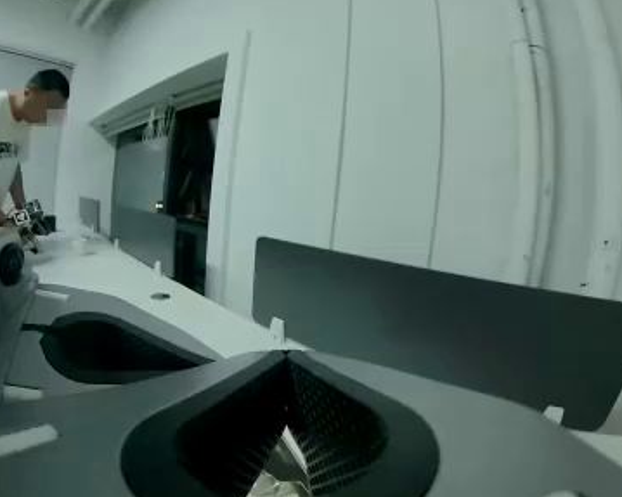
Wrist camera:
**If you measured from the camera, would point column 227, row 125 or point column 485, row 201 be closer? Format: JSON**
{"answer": "point column 485, row 201"}

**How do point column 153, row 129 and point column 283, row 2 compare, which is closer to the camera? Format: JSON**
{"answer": "point column 283, row 2"}

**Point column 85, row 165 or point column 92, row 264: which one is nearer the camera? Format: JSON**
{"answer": "point column 92, row 264"}

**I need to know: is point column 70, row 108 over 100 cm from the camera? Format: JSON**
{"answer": true}

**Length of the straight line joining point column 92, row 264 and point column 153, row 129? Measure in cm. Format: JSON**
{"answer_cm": 113.5}

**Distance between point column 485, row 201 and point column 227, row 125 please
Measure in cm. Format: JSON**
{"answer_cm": 98.1}

